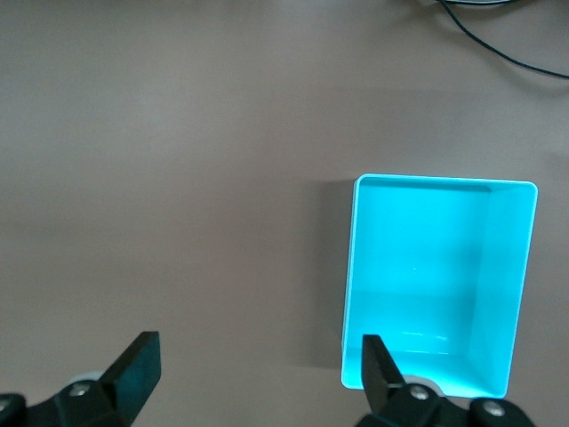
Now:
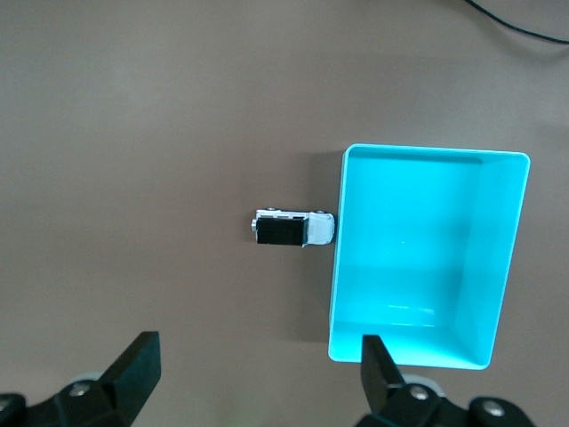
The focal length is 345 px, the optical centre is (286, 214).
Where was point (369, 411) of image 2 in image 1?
on the gripper
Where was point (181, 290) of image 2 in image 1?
[196, 313]
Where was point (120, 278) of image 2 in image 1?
[137, 300]
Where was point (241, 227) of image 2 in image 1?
[255, 251]
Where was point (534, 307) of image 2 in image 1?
[551, 336]
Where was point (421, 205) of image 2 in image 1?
[433, 232]
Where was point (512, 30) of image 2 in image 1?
[517, 65]
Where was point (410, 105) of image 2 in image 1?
[420, 135]
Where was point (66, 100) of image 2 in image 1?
[94, 130]
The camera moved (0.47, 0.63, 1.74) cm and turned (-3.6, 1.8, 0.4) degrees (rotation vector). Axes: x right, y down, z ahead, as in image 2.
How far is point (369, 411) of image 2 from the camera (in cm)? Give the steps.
Match in image 1: it moves with the camera, so can't triangulate
Estimated depth ~ 64.7 cm
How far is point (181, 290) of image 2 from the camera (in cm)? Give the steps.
Match in image 1: (196, 313)
Lens distortion: small
Corrected for the turn = (196, 313) rotated by (3.6, -1.8, -0.4) degrees = (186, 291)
Parallax in x = 186 - 181 = 5 px, too small to triangulate
Estimated depth ~ 60.6 cm
